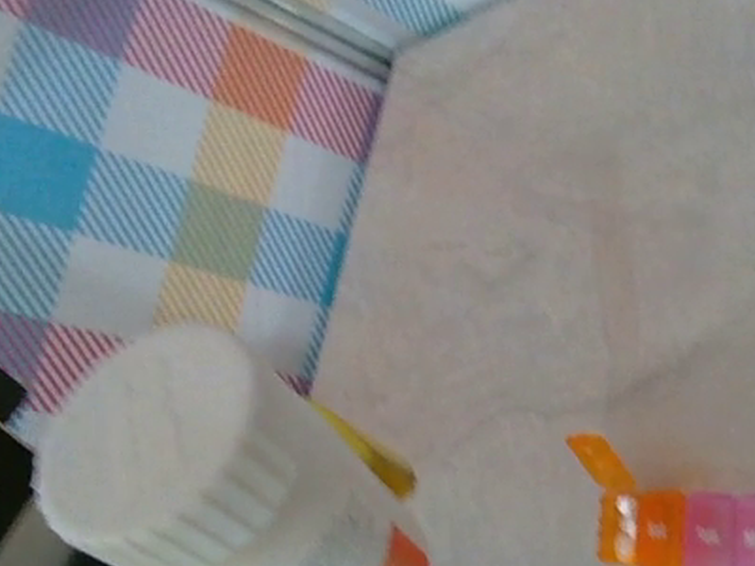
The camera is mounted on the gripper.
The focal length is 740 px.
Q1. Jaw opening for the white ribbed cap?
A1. 3.8cm.

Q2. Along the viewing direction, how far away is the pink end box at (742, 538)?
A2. 33.5cm.

